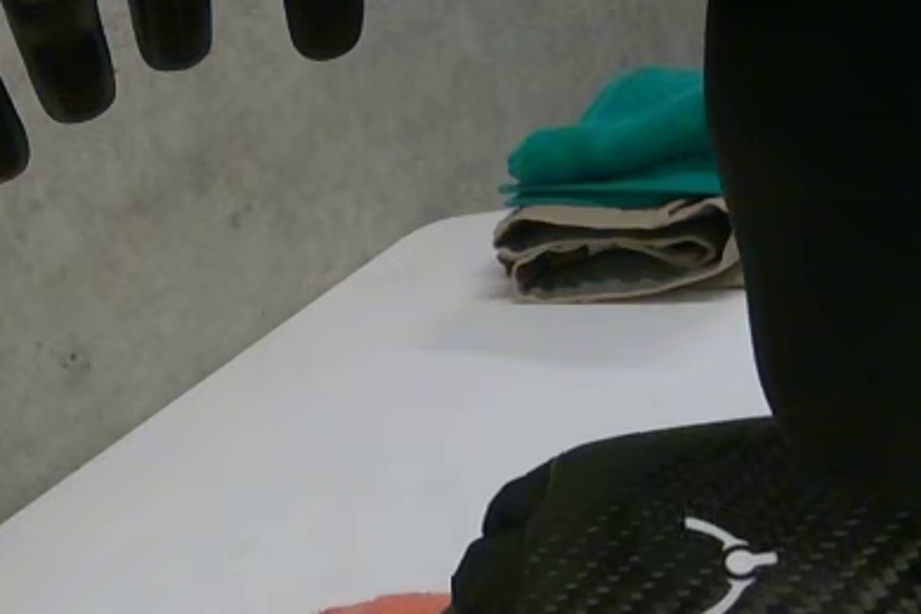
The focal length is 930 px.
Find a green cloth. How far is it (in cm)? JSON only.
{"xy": [638, 149], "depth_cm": 58.5}
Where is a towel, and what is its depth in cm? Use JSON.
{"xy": [612, 194], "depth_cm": 61.2}
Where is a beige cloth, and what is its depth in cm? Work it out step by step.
Pixel: (565, 253)
Edges: (615, 209), (619, 299)
Span in the image = √((619 − 615)² + (299 − 209)²) = 90 px
Physical span ≈ 5.9 cm
Depth = focal length × physical span ÷ span in the image = 930 × 5.9 ÷ 90 = 61.0 cm
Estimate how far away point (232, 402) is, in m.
0.725
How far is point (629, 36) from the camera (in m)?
1.326
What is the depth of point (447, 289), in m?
0.767
